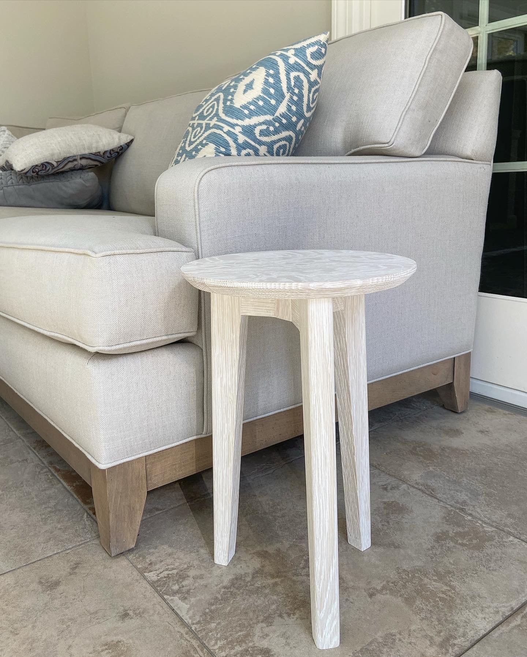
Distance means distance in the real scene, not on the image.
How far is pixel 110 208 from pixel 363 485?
1.57 metres

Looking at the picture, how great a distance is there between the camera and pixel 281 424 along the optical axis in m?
1.10

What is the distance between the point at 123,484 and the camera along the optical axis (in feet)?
3.01

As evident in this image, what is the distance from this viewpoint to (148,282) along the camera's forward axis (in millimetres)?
864

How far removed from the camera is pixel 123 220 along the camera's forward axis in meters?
1.24

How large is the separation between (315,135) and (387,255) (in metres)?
0.57

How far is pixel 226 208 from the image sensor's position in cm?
92

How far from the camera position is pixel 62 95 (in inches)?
124

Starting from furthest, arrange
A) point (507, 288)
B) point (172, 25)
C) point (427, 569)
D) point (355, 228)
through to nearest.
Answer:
point (172, 25) > point (507, 288) > point (355, 228) > point (427, 569)

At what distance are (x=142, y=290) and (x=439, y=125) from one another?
2.84 ft

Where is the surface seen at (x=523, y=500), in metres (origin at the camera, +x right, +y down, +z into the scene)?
(0.48, 0.31, 1.06)

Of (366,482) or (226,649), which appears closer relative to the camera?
(226,649)

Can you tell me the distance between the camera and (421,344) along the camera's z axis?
1299mm

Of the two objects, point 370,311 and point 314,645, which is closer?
point 314,645

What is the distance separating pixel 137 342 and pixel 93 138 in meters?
1.23

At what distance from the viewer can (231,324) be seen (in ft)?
2.67

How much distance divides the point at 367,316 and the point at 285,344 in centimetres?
22

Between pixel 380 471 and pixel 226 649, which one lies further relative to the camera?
pixel 380 471

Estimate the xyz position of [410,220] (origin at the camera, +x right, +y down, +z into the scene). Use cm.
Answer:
(30, -22, 119)

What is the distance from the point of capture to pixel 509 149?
1443 millimetres

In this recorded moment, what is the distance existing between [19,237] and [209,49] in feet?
5.35

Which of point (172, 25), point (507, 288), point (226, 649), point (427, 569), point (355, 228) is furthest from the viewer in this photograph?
point (172, 25)

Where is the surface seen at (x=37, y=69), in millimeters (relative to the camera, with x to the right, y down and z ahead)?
(-1179, -1350, 3029)
